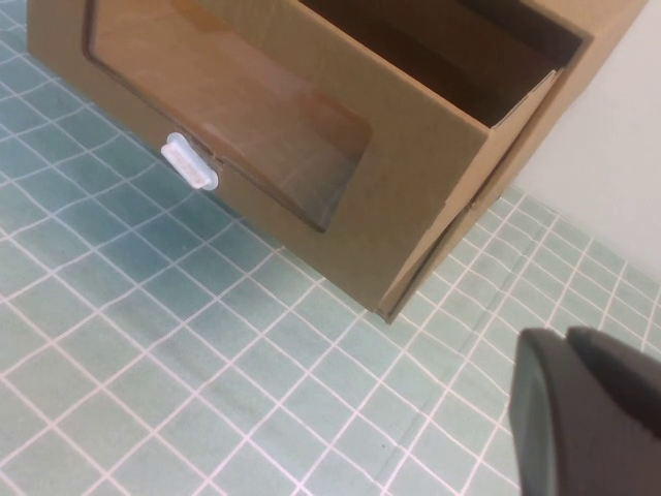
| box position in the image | (412, 144) |
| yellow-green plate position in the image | No yellow-green plate in this image. |
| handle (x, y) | (189, 163) |
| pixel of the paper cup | Not found. |
